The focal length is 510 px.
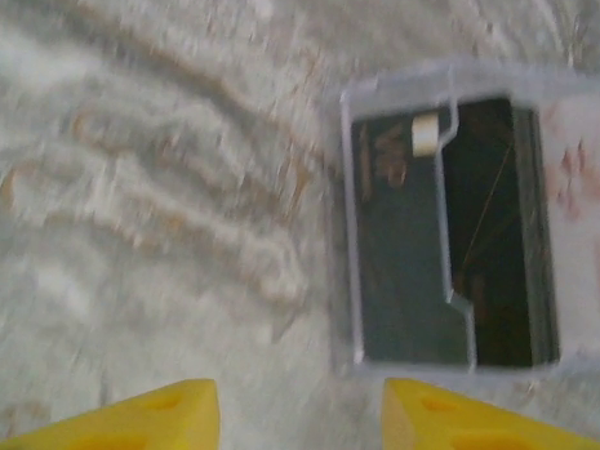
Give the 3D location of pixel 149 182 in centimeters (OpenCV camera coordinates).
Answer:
(-4.5, -1.3, 15.1)

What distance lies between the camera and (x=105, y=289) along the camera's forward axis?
0.465 ft

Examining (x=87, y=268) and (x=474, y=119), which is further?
(x=474, y=119)

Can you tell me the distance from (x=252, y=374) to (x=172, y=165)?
0.234 ft

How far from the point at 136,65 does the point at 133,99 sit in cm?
1.1

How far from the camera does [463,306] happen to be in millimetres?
160

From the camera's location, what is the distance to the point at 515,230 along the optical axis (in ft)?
0.509

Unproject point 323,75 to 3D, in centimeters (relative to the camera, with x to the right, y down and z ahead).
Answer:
(0.9, -5.7, 19.1)

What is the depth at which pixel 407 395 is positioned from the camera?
8.1 cm

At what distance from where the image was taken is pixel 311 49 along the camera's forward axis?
0.189 meters

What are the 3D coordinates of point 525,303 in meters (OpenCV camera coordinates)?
(0.068, 0.024, 0.152)

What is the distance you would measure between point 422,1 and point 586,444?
8.06 inches

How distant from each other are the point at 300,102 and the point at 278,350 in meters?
0.088

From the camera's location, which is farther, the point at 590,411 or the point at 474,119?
the point at 590,411

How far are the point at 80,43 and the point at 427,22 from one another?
150mm

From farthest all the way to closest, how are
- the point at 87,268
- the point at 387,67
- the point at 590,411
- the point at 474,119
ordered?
the point at 590,411, the point at 387,67, the point at 474,119, the point at 87,268

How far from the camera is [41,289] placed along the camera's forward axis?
13.3 cm

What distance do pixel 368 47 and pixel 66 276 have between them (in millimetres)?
143

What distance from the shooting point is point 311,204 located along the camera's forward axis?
18.2 centimetres

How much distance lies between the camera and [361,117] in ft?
0.604

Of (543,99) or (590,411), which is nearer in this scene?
(543,99)

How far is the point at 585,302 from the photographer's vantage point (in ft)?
0.570

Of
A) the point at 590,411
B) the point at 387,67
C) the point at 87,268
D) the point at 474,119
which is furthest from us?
the point at 590,411
